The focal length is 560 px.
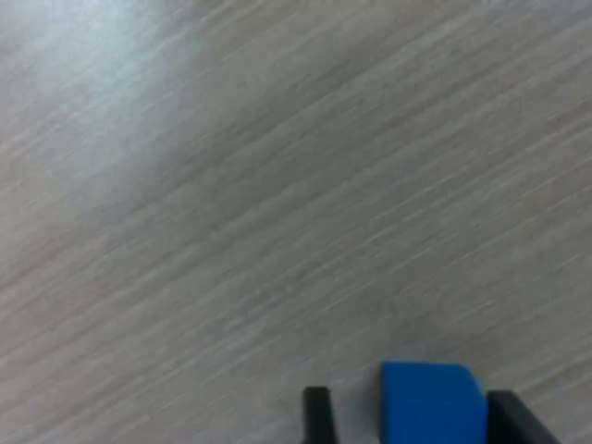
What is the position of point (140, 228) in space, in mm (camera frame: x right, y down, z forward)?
(-47, 1, 171)

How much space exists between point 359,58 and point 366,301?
71 mm

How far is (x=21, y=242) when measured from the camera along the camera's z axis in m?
0.174

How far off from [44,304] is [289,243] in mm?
78

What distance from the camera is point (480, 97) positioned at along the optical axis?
6.29 inches

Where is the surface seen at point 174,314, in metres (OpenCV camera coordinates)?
(-0.037, 0.028, 0.174)

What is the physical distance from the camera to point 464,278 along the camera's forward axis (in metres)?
0.167

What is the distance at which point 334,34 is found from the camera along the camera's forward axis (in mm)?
160

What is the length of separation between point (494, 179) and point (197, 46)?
0.093m

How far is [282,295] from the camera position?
172 mm

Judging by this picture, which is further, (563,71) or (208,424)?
(208,424)

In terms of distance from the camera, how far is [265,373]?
0.175 meters

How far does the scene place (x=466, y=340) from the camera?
17.0cm

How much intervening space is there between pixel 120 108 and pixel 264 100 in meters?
0.042

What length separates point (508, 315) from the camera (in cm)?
16.8

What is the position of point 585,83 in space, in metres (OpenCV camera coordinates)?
(0.080, -0.039, 0.158)

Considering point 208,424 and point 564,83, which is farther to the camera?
point 208,424

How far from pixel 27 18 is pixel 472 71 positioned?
12.8 cm

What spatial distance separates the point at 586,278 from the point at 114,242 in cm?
14.0

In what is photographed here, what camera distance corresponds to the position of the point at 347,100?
0.532ft

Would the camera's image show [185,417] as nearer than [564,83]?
No
